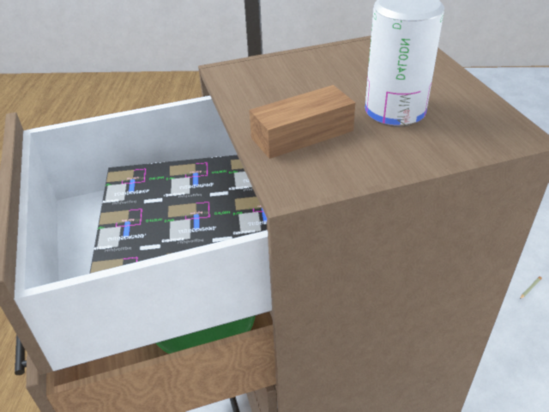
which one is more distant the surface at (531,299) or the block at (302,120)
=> surface at (531,299)
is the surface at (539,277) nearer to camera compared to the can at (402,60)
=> nope
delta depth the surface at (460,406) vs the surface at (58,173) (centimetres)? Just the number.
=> 16.1
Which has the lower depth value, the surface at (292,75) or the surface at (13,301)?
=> surface at (13,301)
